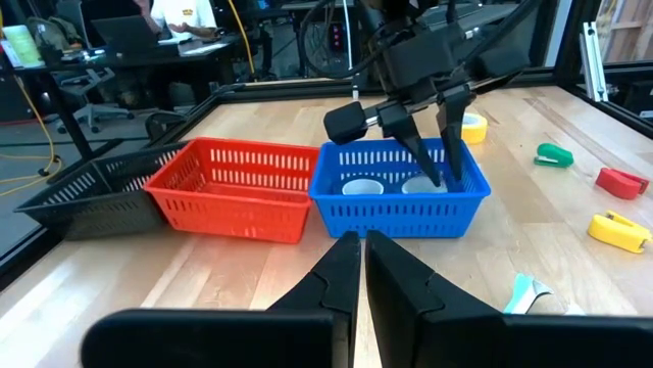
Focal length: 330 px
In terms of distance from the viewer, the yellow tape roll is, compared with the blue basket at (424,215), farther.
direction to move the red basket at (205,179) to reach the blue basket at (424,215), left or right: right
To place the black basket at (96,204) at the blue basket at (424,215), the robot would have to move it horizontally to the right in the image.
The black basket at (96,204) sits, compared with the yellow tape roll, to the left in the photo.
